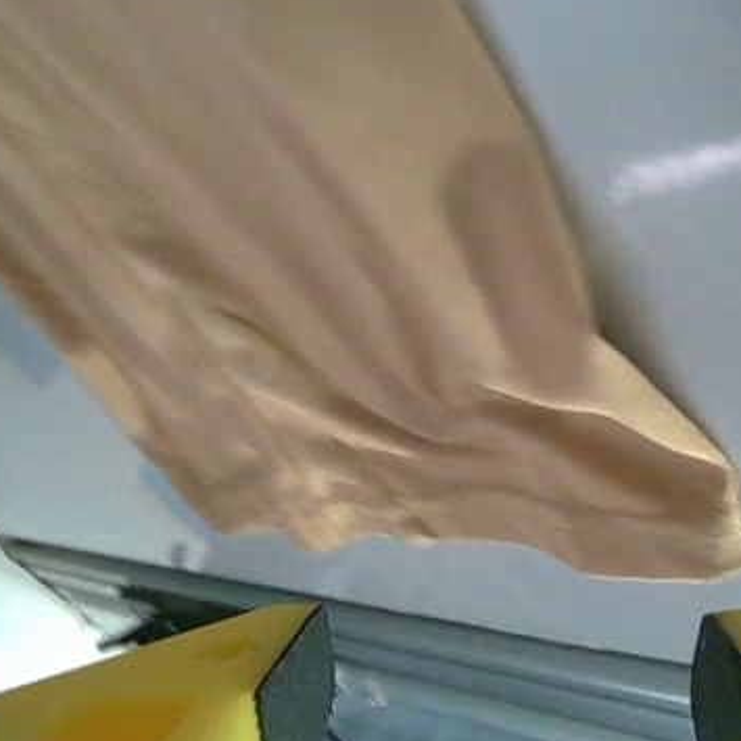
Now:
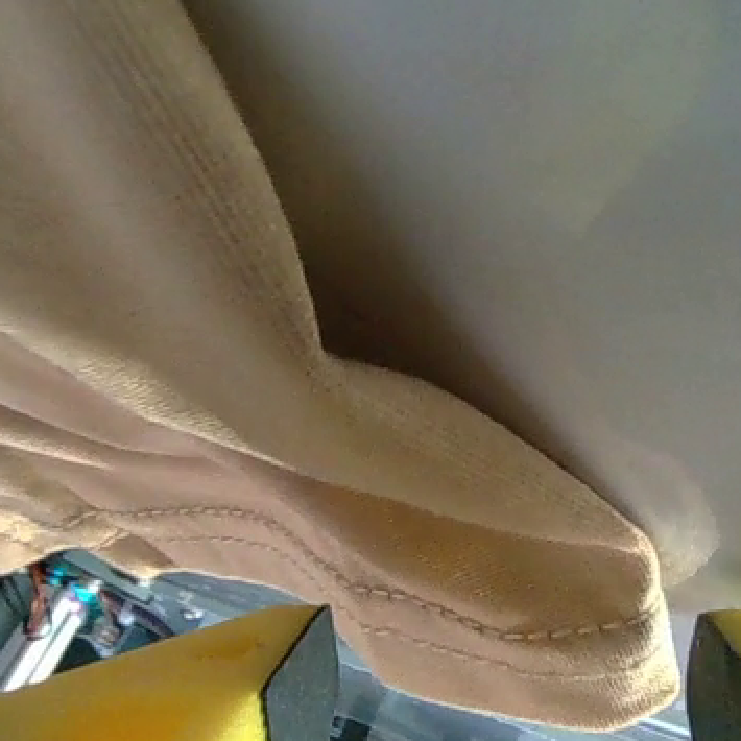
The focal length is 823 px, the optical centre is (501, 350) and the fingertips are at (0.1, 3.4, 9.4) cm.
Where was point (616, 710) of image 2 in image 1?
[712, 566]
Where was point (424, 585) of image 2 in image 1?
[608, 496]
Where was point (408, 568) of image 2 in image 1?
[599, 487]
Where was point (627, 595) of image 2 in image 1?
[716, 492]
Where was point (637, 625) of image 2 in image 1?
[723, 511]
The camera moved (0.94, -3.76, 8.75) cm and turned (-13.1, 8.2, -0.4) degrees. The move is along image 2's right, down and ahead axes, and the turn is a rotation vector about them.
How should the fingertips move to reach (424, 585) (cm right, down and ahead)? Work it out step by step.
In image 1: (608, 496)
Lens distortion: small
Corrected for the turn = (608, 496) rotated by (13.1, -8.2, 0.4) degrees = (488, 306)
Shift in y = 306 − 585 = -279 px
Pixels from centre = 306 − 350 = -44 px
Depth = (focal length × move down − pixels from centre × move ahead) ÷ shift = (823 × (-3.76) − (-44) × 8.75) ÷ (-279) = (-3094.48 − (-385)) ÷ (-279) = -2709.48 ÷ (-279) = 9.7 cm
Right of the camera = (x − centre x) × depth ÷ focal length = (424 − 501) × 9.7 ÷ 823 = -0.9 cm
Down from the camera = (y − centre y) × depth ÷ focal length = (585 − 350) × 9.7 ÷ 823 = 2.8 cm
From the fingertips = (right, down, depth) − fingertips = (-0.9, 2.8, 9.7) − (0.1, 3.4, 9.4) = (-1.0, -0.6, 0.3) cm
Would the fingertips close on that exact spot? maybe
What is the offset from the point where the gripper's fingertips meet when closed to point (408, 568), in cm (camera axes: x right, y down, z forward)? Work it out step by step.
In image 1: (599, 487)
Lens distortion: small
Corrected for the turn = (599, 487) rotated by (13.1, -8.2, 0.4) degrees = (480, 297)
Shift in y = 297 − 568 = -271 px
Pixels from centre = 297 − 350 = -53 px
Depth = (focal length × move down − pixels from centre × move ahead) ÷ shift = (823 × (-3.76) − (-53) × 8.75) ÷ (-271) = (-3094.48 − (-463.75)) ÷ (-271) = -2630.73 ÷ (-271) = 9.7 cm
Right of the camera = (x − centre x) × depth ÷ focal length = (408 − 501) × 9.7 ÷ 823 = -1.1 cm
Down from the camera = (y − centre y) × depth ÷ focal length = (568 − 350) × 9.7 ÷ 823 = 2.6 cm
From the fingertips = (right, down, depth) − fingertips = (-1.1, 2.6, 9.7) − (0.1, 3.4, 9.4) = (-1.2, -0.8, 0.3) cm
Would the fingertips close on that exact spot? maybe
